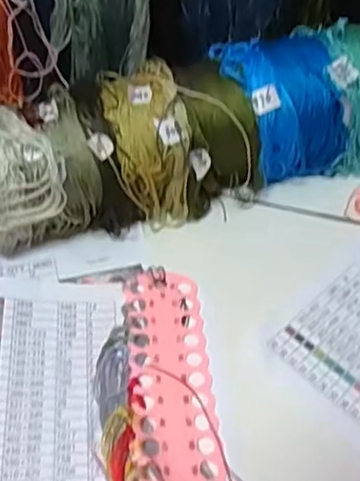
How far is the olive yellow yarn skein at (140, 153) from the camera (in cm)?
48.4
